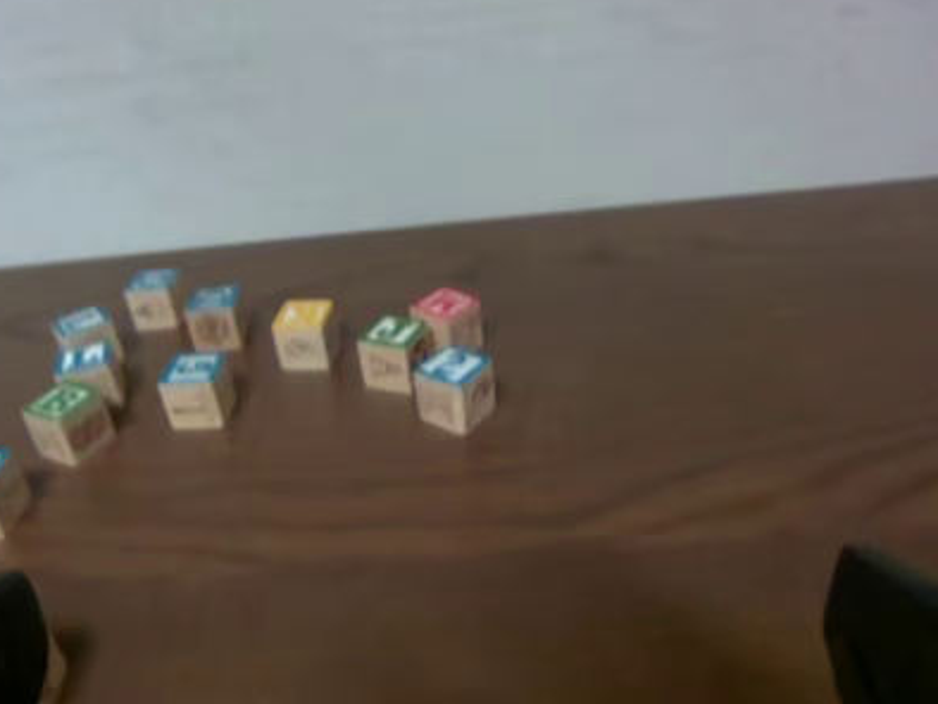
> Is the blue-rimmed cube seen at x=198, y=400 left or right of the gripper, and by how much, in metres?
My estimate is 0.116 metres to the left.
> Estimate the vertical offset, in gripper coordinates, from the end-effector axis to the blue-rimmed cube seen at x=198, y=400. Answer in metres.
Move the gripper 0.121 metres down.
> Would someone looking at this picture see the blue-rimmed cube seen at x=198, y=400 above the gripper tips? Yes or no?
Yes.
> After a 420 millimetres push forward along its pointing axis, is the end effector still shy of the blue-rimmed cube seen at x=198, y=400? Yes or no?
No
